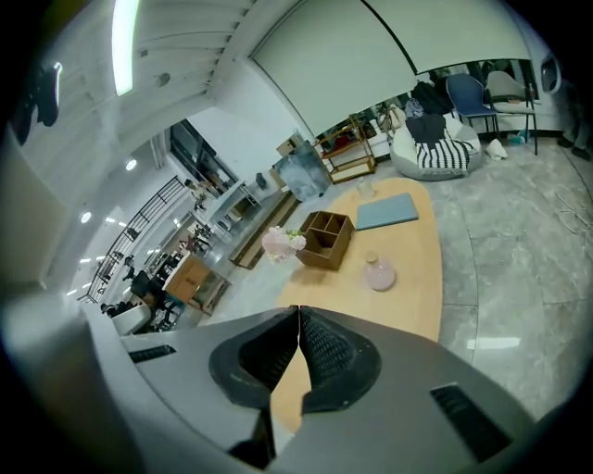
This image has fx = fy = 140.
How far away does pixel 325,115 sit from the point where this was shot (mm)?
About 1702 millimetres.

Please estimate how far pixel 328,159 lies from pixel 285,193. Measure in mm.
It's about 1129 millimetres.

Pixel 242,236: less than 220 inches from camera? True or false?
True.

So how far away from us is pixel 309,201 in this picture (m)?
That's 2.300 metres.

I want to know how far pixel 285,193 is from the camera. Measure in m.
That's 2.864 metres.

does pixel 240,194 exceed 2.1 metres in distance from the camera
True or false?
True.

